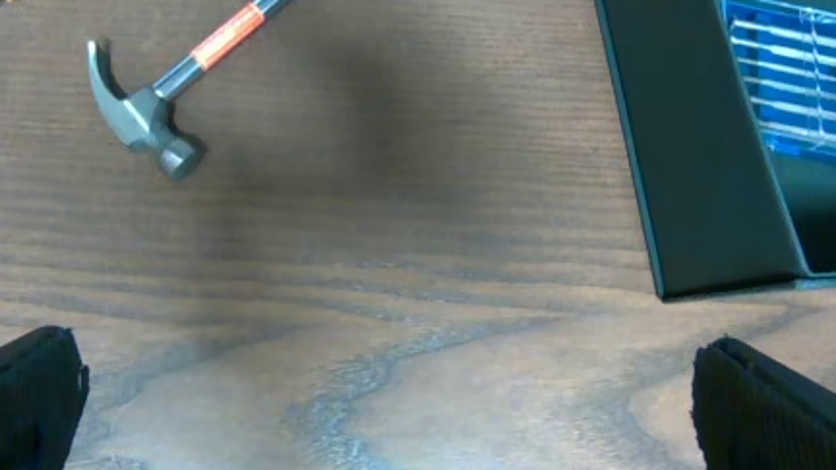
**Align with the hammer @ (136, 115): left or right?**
Confirmed: left.

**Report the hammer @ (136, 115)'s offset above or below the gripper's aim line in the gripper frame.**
It's 26 mm down in the gripper's frame.

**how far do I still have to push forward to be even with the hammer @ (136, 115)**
Still 157 mm.

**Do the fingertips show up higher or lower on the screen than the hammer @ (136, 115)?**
In the image, the fingertips appear lower than the hammer @ (136, 115).

